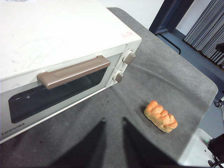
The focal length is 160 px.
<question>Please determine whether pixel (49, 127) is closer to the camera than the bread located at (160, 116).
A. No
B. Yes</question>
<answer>B</answer>
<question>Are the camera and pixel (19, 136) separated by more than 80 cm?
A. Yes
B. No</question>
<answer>B</answer>
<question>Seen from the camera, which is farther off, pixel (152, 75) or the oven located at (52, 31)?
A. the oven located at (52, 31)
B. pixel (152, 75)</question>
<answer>B</answer>
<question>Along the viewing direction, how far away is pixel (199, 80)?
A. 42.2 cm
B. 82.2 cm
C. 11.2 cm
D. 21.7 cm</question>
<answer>B</answer>
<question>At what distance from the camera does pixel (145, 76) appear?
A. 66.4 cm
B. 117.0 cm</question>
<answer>A</answer>
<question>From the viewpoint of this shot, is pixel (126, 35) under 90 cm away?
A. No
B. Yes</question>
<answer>B</answer>
